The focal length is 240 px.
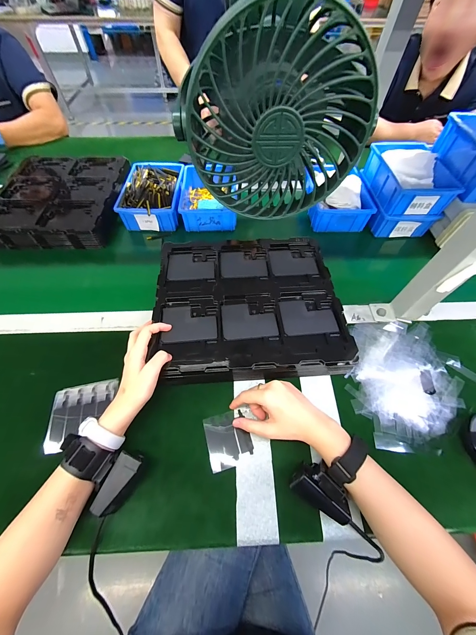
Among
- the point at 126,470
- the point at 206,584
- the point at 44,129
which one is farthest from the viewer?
the point at 44,129

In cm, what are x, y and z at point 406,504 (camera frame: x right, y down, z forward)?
(20.0, 22.2, 28.5)

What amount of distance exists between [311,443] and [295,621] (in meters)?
0.359

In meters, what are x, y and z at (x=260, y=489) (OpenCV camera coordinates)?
(0.030, 0.229, 0.321)

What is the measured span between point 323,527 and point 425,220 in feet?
2.057

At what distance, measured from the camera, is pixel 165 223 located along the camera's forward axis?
1.876ft

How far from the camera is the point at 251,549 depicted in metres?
0.410

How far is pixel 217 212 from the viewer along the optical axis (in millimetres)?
550

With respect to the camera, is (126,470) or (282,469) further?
(282,469)

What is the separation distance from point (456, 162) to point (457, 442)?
56.3 centimetres

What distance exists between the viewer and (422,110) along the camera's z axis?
2.758 feet

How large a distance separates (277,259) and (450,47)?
843 mm

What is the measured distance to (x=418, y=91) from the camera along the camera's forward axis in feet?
2.655

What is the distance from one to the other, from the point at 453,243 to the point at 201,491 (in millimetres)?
486

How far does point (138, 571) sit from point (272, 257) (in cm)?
116.9

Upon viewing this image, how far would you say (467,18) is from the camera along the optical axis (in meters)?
0.623

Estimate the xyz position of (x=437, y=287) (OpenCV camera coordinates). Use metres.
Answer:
(0.307, -0.046, 0.369)

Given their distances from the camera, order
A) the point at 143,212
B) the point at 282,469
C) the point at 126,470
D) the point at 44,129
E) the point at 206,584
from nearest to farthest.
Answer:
the point at 126,470
the point at 282,469
the point at 206,584
the point at 143,212
the point at 44,129

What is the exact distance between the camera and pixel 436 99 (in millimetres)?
816

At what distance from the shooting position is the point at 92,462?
0.293 meters

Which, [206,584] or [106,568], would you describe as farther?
[106,568]

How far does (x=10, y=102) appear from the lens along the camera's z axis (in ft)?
2.774

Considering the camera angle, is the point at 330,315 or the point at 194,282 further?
the point at 194,282
